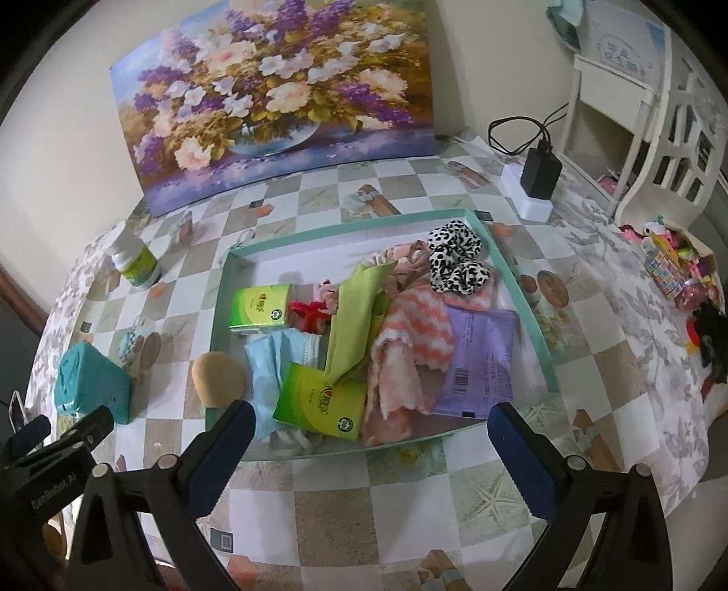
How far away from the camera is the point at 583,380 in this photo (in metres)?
0.21

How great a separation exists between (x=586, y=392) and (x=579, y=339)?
5.8cm

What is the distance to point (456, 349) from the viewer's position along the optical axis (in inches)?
7.92

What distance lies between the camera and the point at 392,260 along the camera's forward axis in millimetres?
261

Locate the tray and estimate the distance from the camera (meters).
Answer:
(513, 289), 0.242 meters

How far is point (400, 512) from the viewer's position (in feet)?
0.57

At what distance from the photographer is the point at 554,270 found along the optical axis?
28.2 cm

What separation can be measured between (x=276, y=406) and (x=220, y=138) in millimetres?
466

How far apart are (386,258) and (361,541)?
25.1 centimetres

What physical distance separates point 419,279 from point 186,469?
0.786 feet

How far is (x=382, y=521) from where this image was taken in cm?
17.1

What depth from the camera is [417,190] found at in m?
0.37

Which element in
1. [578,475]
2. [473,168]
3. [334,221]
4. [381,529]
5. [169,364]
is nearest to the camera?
[578,475]

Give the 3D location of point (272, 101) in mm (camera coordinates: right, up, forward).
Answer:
(-158, 362, 336)

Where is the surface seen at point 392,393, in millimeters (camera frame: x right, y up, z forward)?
(15, -47, 174)

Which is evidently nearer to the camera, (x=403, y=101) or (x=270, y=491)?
(x=270, y=491)

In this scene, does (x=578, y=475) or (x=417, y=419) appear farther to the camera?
(x=417, y=419)

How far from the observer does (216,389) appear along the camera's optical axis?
202 millimetres
